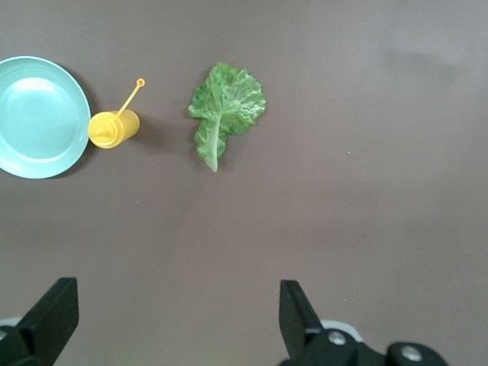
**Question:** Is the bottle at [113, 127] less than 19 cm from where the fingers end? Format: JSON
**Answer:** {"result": false}

